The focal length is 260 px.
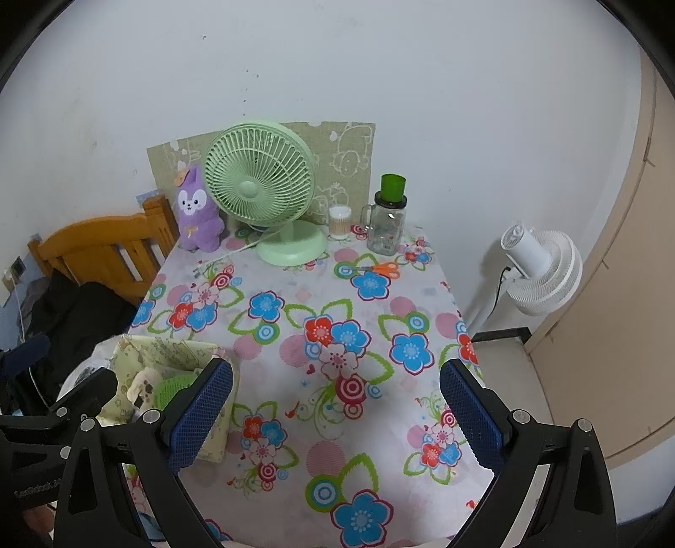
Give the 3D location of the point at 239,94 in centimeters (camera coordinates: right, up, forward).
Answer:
(-21.6, 44.0, 43.6)

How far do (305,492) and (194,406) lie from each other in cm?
30.5

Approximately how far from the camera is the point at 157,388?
0.304m

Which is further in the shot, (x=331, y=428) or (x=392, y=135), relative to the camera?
(x=392, y=135)

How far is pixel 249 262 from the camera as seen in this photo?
1.938 feet

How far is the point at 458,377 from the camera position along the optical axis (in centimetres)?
9.0

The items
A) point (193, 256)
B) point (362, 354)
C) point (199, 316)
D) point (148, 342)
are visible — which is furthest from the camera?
point (193, 256)

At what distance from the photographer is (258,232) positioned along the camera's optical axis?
67.9 cm

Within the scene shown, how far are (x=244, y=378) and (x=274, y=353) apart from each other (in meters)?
0.069

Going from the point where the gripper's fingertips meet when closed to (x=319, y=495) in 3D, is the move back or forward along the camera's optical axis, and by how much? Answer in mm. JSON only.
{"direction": "forward", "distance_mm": 139}

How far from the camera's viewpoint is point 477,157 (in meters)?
0.559

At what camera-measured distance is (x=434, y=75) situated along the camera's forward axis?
1.351 ft

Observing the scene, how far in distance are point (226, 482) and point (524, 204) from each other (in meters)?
1.027

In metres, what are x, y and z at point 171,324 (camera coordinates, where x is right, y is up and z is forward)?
(-0.339, -0.074, 0.461)

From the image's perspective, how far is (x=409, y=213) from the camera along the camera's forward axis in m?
0.696

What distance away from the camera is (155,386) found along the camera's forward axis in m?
0.316

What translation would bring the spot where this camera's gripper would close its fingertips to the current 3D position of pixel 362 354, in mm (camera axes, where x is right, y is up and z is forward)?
(45, -75, 301)

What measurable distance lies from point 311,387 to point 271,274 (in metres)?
0.278

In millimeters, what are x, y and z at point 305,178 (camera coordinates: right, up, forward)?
(-49, 184, 407)

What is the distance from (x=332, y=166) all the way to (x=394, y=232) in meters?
0.227

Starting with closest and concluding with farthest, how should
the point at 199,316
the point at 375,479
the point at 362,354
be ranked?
the point at 375,479 < the point at 362,354 < the point at 199,316

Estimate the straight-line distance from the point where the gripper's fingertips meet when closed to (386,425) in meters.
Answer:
0.280

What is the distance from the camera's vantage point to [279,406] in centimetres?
36.2

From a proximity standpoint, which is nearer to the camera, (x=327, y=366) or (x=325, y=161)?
(x=327, y=366)

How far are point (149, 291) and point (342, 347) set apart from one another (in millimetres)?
487

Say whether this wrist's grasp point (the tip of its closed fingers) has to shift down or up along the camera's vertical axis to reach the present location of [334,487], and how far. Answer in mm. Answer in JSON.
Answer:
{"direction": "down", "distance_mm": 233}

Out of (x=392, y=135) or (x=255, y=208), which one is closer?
(x=255, y=208)
